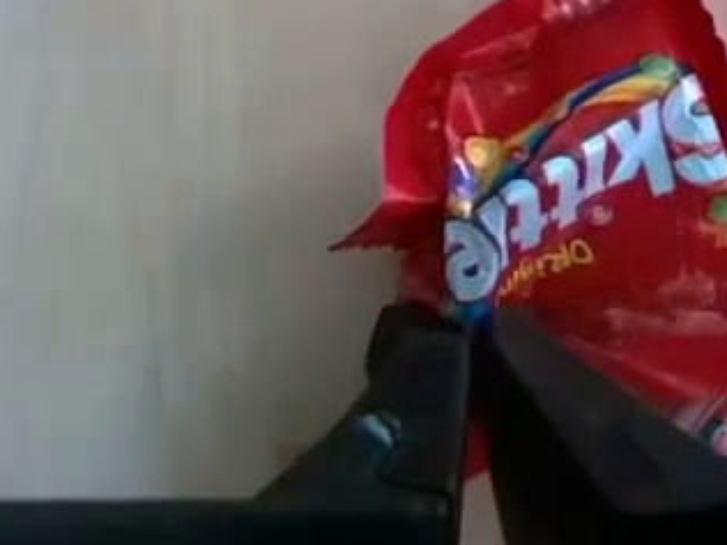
The distance from the camera to point (58, 329) is 109 millimetres.
From point (514, 127) to point (19, 97) it is 75 millimetres.
In this image, the depth of point (288, 224) is roughly 118 millimetres.
